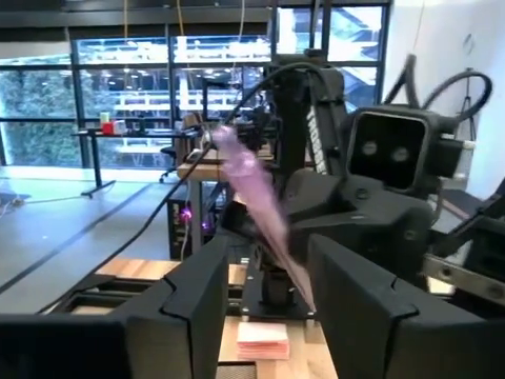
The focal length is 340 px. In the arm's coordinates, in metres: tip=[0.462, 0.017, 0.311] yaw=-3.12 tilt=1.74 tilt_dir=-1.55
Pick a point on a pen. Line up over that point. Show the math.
Pen: at (259, 205)
Going straight down, the gripper lands at: (271, 252)
Error right in the image ≈ -0.004 m
Error up in the image ≈ 0.003 m
Image right, in the arm's axes = (cos(yaw), sin(yaw)) = (cos(-3.12), sin(-3.12)) = (-1.000, -0.022)
Image up, in the arm's axes = (-sin(yaw), cos(yaw)) = (0.022, -1.000)
Move = error right × image right + error up × image up = -0.004 × (-1.000, -0.022) + 0.003 × (0.022, -1.000) = (0.004, -0.003) m
New position = tip + move = (0.462, 0.017) + (0.004, -0.003) = (0.466, 0.014) m
Length of the move = √(0.004² + (-0.003)²) = 0.005 m
Lined up to begin with (within 0.02 m)? 0.005 < 0.02, so yes
